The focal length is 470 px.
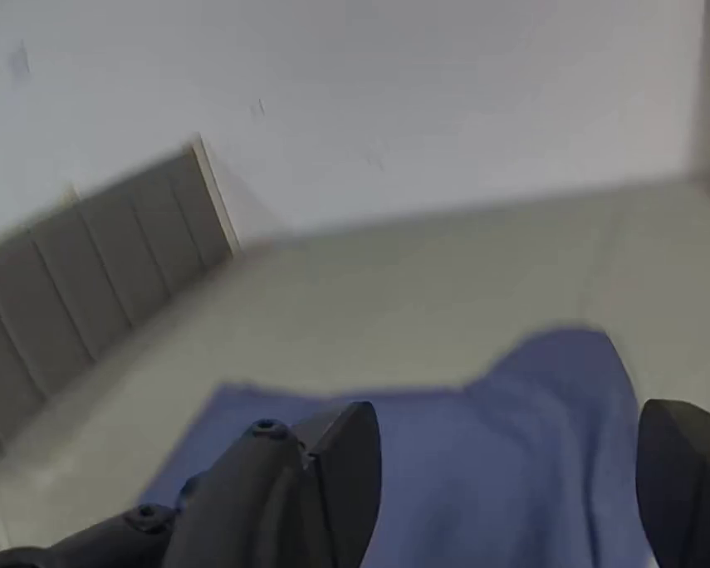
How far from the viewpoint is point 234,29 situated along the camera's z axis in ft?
4.103

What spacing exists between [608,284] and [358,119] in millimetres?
820

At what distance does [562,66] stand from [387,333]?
0.738 metres

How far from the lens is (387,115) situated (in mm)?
1187

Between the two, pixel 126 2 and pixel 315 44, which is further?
pixel 126 2

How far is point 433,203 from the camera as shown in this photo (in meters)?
1.256

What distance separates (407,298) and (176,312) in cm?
66.7

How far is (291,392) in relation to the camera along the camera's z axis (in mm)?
727

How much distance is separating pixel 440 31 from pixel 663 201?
67.1 cm

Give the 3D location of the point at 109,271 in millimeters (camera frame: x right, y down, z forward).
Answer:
(-650, -12, 1165)

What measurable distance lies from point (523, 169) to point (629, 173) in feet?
0.899

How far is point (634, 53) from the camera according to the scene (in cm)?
84.9

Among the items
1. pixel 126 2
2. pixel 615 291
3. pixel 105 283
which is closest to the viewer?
pixel 615 291

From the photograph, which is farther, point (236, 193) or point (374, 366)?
point (236, 193)

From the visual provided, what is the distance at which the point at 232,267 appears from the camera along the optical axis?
1.391 metres

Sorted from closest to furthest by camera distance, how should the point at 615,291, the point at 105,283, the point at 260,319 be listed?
1. the point at 615,291
2. the point at 260,319
3. the point at 105,283

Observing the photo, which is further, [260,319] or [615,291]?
[260,319]

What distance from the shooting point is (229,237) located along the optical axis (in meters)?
1.580

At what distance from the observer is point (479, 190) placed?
1183mm

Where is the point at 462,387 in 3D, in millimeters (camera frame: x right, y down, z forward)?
(133, 136, 595)

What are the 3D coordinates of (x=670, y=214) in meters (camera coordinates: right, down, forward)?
(0.616, -0.126, 0.774)

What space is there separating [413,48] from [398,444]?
0.937 meters

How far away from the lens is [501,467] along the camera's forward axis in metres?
0.456
